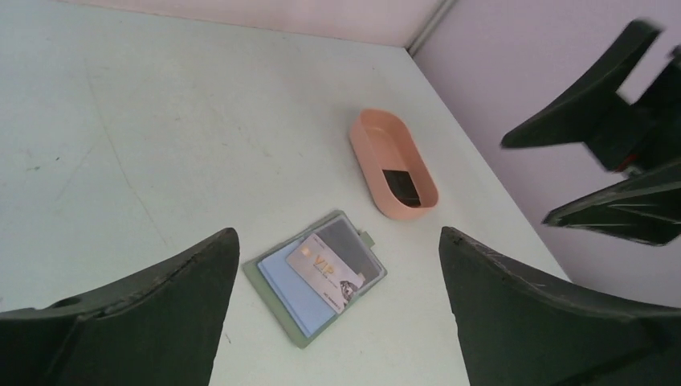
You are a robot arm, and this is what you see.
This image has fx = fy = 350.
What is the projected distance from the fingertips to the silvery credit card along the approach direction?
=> 11.7 cm
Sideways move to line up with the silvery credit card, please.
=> left 3.2 cm
